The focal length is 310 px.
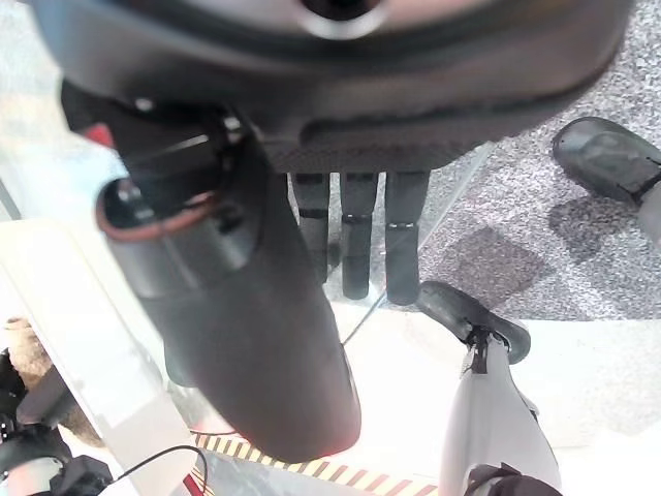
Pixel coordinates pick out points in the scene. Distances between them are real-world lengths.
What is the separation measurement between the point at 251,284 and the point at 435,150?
0.170ft

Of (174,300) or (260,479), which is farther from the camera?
(260,479)

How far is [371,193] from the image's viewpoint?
13.7 cm

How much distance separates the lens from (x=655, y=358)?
473 millimetres

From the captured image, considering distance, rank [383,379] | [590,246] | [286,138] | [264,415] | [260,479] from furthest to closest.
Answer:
1. [260,479]
2. [383,379]
3. [590,246]
4. [264,415]
5. [286,138]

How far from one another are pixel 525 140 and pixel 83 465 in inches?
25.32

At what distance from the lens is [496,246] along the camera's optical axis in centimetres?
51.5

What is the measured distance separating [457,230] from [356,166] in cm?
49.7

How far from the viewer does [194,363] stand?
0.07m

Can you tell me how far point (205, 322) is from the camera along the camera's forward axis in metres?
0.07

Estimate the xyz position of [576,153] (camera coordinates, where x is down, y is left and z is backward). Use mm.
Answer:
(-136, -330, -413)

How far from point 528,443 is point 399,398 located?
1.376 feet

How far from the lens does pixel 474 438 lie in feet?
1.02

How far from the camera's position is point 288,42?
44 mm

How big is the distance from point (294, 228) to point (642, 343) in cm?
65.4

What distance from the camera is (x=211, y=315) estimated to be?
0.07 meters

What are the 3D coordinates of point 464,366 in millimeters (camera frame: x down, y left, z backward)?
(171, -214, -488)

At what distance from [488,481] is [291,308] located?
0.30m

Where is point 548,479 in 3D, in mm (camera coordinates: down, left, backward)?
(201, -199, -278)

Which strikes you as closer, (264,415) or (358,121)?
(358,121)

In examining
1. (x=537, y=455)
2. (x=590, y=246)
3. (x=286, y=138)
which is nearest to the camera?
(x=286, y=138)

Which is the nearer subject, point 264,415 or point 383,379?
point 264,415

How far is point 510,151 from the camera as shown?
46.5 centimetres
